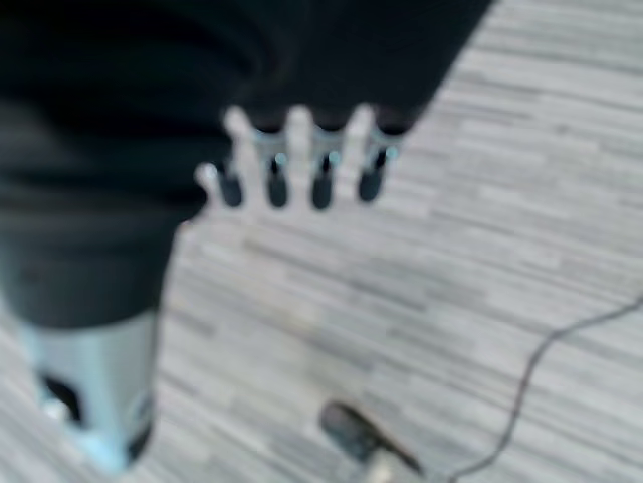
Tell me the distance between the camera and the surface at (411, 206). [centimeters]
Answer: About 66.1 centimeters.
How much larger is the depth of the surface at (335, 89) than that of the surface at (123, 142)? [centimeters]
Answer: About 2.4 centimeters.
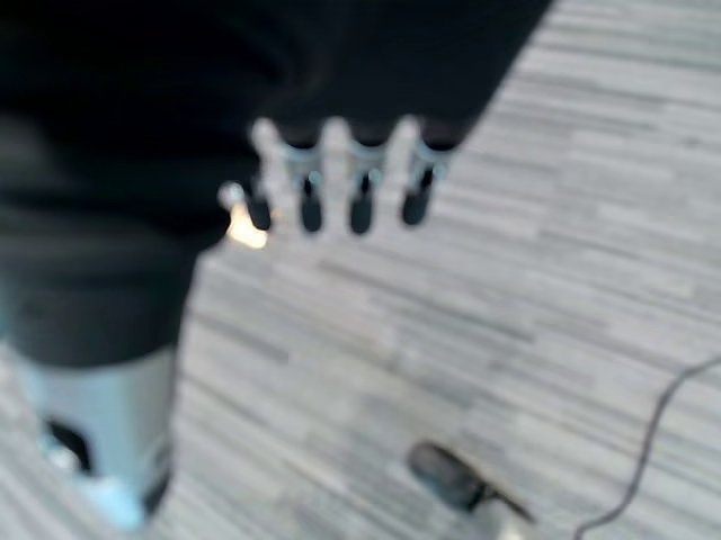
Tell me the distance between the camera and the surface at (585, 23). [centimeters]
Answer: About 77.1 centimeters.
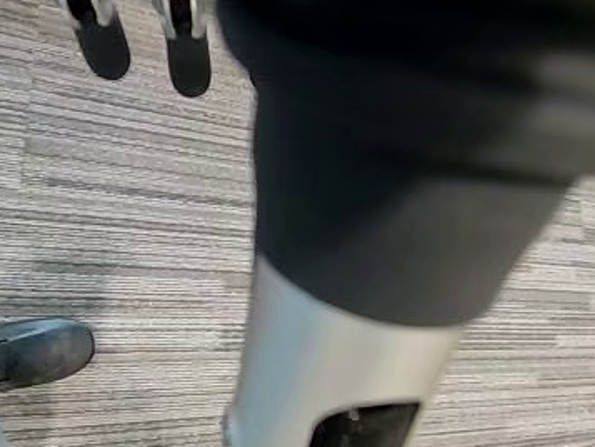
Tell me the distance between the camera and the surface at (370, 204). [centimeters]
Answer: About 7.6 centimeters.
